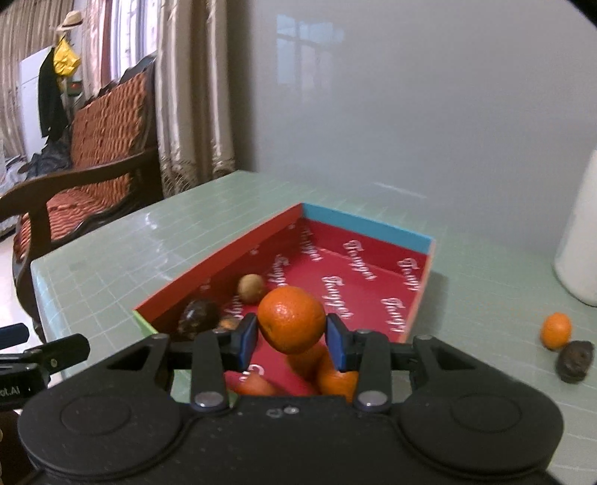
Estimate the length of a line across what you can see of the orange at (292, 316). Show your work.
Real size ~ 3.1 cm
Edges: (268, 341), (313, 296)
Apparent size = sqrt((313 - 268)**2 + (341 - 296)**2) = 64 px
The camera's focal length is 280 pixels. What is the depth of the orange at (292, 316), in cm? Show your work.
Distance from the camera = focal length * real size / apparent size = 280 * 3.1 / 64 = 13.6 cm
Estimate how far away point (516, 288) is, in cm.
27.8
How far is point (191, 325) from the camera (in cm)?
19.2
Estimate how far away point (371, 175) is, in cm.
52.7
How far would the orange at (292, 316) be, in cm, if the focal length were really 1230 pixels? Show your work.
Distance from the camera = focal length * real size / apparent size = 1230 * 3.1 / 64 = 59.6 cm
